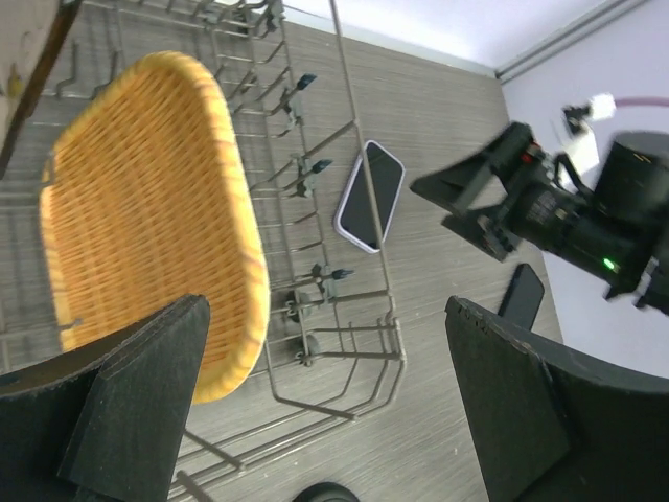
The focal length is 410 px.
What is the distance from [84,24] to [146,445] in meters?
0.432

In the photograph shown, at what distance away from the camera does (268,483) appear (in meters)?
0.402

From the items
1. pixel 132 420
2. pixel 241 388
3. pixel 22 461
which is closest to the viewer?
pixel 22 461

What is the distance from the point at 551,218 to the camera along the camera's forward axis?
365mm

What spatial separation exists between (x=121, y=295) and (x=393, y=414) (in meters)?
0.361

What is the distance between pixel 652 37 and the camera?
0.659 metres

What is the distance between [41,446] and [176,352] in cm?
5.4

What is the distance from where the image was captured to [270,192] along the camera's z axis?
18.50 inches

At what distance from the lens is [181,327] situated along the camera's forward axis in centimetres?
12.1

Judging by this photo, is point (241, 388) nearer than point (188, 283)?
No

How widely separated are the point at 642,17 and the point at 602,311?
1.634 feet

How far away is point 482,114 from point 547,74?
165 millimetres

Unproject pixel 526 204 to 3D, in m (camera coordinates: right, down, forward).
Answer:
(0.178, -0.046, 0.382)

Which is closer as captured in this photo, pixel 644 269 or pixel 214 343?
pixel 214 343

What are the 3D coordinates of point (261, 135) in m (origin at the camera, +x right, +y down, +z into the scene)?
(-0.085, -0.136, 0.475)

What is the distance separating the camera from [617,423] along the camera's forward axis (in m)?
0.061

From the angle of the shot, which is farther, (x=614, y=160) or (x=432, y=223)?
(x=432, y=223)

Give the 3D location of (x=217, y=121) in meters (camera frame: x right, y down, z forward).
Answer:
(-0.058, -0.065, 0.203)

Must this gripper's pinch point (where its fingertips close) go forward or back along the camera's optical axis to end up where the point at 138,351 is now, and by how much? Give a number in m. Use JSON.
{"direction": "back", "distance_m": 0.056}

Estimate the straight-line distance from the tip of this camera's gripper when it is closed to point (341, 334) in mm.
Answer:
344

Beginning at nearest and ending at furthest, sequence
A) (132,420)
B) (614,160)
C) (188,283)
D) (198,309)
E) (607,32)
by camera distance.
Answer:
(132,420) → (198,309) → (188,283) → (614,160) → (607,32)

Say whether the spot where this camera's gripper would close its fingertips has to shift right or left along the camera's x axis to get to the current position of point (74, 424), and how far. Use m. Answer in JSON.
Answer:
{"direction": "left", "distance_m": 0.042}

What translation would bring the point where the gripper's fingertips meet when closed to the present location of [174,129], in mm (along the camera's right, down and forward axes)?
(-89, -89, 84)

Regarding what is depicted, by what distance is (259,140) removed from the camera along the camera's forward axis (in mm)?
474

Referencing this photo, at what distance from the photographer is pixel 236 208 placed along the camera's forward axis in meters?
0.198

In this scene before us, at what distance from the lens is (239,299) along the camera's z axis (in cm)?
20.1

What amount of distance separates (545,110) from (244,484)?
0.820 metres
